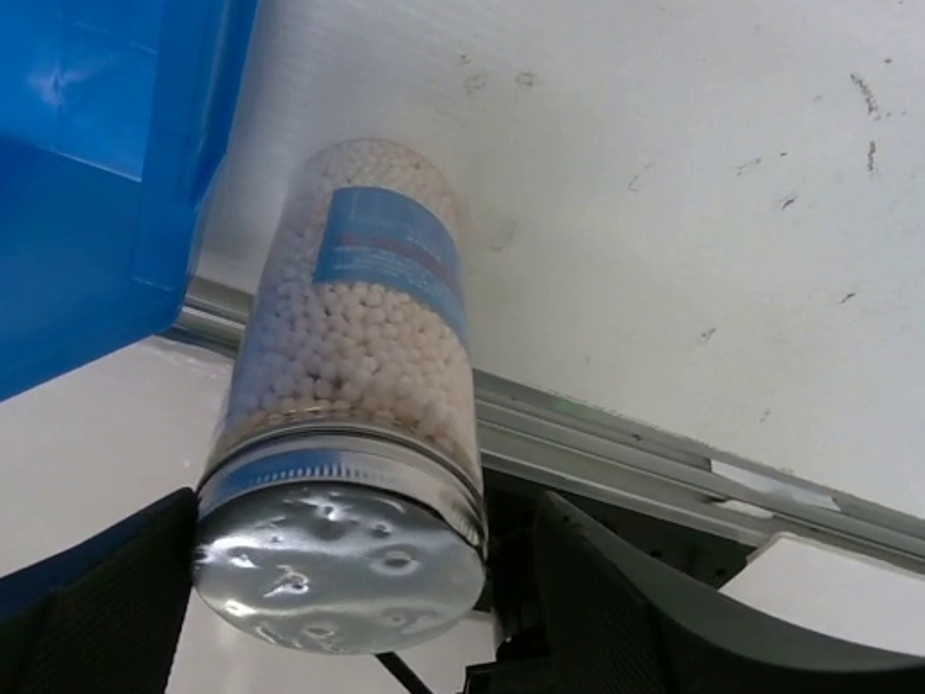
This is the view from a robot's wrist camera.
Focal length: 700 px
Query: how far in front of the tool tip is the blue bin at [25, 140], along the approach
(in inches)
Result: About 5 inches along the axis.
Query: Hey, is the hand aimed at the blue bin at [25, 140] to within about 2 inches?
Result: No
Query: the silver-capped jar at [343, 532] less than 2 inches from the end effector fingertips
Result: Yes
